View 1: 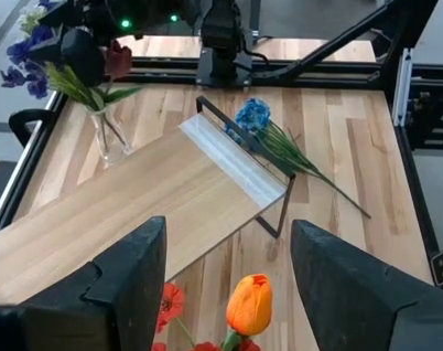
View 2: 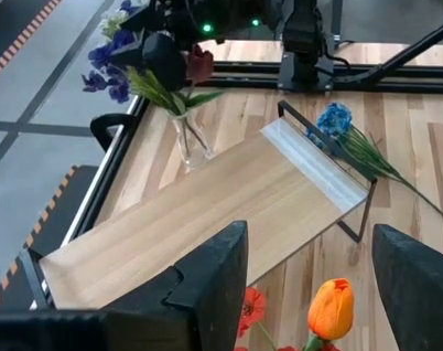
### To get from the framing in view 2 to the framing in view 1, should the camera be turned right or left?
right

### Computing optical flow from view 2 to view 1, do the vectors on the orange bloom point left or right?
left

